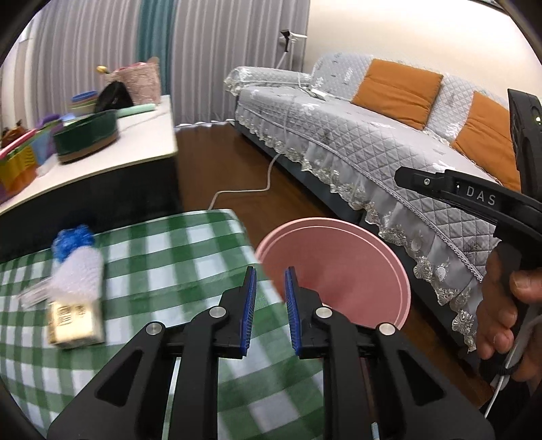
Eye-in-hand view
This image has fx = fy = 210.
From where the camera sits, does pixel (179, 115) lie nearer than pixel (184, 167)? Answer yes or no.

No

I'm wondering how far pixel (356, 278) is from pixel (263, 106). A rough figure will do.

~41 inches

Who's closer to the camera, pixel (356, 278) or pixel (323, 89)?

Pixel (356, 278)

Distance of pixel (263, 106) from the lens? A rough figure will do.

~41 inches

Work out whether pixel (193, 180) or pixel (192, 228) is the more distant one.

Pixel (193, 180)

